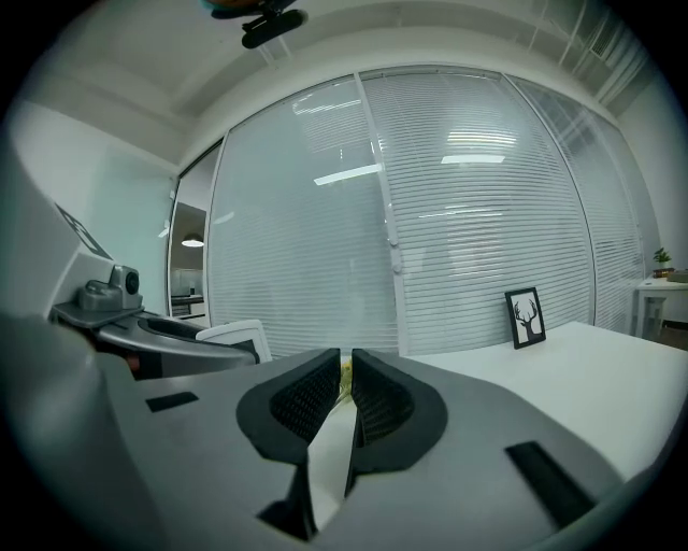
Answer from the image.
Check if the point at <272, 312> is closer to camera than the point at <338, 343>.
No.
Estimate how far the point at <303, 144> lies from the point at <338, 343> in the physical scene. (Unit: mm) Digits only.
996
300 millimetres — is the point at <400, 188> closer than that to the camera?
No.
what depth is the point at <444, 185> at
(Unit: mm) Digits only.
529
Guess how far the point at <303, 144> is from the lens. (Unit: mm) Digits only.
720
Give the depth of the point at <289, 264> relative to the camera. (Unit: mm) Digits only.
696
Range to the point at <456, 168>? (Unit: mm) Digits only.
514
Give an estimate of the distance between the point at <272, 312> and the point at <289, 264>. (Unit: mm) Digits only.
246
